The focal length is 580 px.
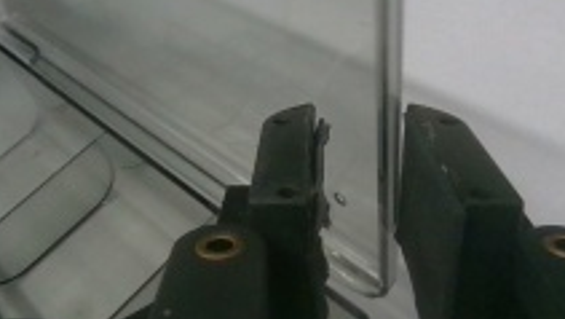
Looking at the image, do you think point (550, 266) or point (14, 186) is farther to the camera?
point (14, 186)

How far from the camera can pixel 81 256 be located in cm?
20.4

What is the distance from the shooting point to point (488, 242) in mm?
74

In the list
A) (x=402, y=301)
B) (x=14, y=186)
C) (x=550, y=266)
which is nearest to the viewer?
(x=550, y=266)

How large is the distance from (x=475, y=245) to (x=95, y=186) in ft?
0.581

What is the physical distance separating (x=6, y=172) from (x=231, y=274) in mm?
202

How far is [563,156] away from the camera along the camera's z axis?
7.24 inches

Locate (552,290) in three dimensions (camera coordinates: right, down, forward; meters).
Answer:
(0.029, 0.014, 0.062)

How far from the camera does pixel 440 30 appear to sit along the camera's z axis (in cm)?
23.2

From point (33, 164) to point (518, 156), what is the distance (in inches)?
7.29

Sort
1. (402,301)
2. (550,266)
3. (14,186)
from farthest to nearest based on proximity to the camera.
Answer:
(14,186), (402,301), (550,266)

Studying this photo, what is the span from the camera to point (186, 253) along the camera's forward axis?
71 mm

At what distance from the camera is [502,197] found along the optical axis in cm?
7.3

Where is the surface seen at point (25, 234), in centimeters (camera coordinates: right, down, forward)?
(-9.3, 2.7, 21.6)

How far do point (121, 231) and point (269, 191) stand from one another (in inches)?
5.55

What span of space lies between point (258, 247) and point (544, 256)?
3.4cm

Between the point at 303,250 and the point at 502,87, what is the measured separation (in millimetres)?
156

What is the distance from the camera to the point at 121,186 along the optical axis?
0.220 m

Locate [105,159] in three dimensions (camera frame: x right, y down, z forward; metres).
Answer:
(-0.069, 0.000, 0.231)

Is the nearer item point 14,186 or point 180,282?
point 180,282

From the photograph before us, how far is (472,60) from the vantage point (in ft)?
0.716

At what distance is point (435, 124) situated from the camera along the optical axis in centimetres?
9.4
